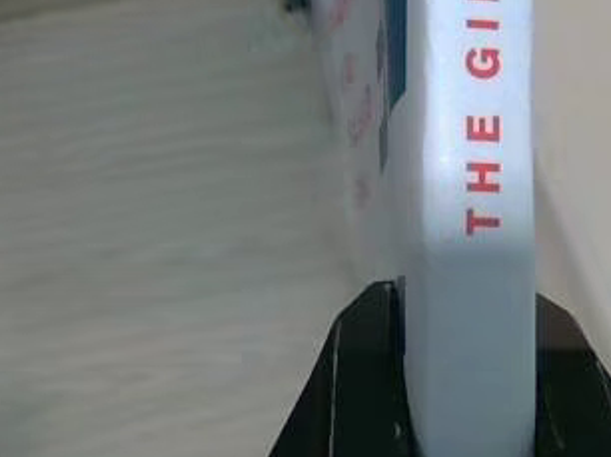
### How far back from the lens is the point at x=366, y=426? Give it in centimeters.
6.8 centimeters

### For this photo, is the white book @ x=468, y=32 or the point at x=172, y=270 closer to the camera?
The white book @ x=468, y=32

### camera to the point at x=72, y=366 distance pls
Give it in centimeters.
85.9 centimeters

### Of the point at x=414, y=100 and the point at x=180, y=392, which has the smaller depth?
The point at x=414, y=100

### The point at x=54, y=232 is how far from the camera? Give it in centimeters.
93.7 centimeters

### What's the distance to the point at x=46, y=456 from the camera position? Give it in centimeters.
82.7 centimeters

